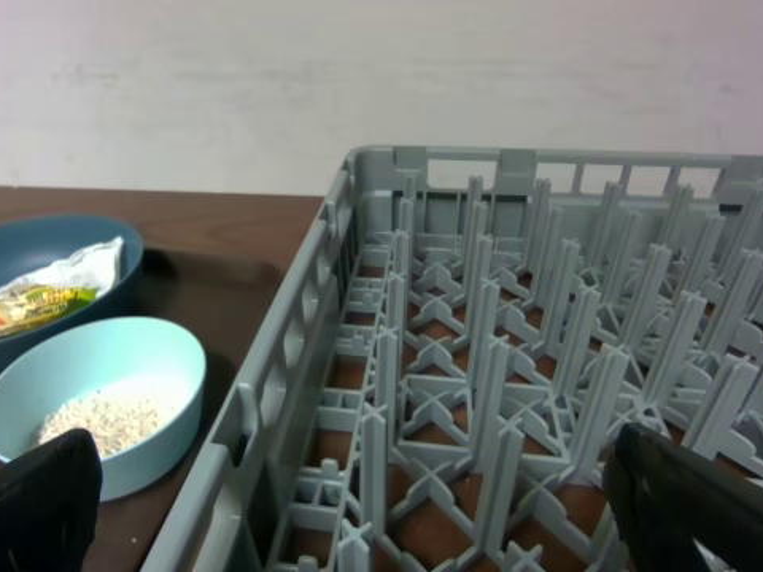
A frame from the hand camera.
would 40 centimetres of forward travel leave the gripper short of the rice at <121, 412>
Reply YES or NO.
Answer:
NO
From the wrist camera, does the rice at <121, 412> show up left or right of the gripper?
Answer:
left
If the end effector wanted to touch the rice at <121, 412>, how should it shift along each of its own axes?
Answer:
left: 13.9 centimetres; down: 13.3 centimetres; forward: 18.2 centimetres
